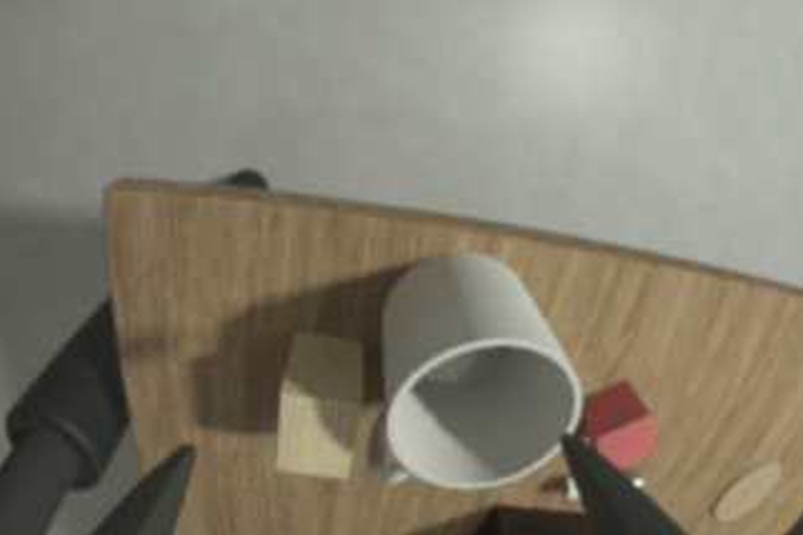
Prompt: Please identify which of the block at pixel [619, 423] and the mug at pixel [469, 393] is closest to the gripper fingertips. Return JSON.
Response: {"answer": "mug"}

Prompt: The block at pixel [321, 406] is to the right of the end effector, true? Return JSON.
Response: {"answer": false}

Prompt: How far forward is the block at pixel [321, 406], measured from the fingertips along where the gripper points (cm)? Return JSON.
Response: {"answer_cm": 8.1}

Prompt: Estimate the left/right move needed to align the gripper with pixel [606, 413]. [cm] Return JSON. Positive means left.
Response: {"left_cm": -14.8}

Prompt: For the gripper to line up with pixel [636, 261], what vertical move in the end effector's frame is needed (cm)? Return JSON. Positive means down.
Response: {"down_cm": -1.0}

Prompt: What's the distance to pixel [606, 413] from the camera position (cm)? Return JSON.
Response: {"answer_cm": 28.4}

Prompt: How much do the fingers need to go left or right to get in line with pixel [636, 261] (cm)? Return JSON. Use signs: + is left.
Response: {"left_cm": -15.5}

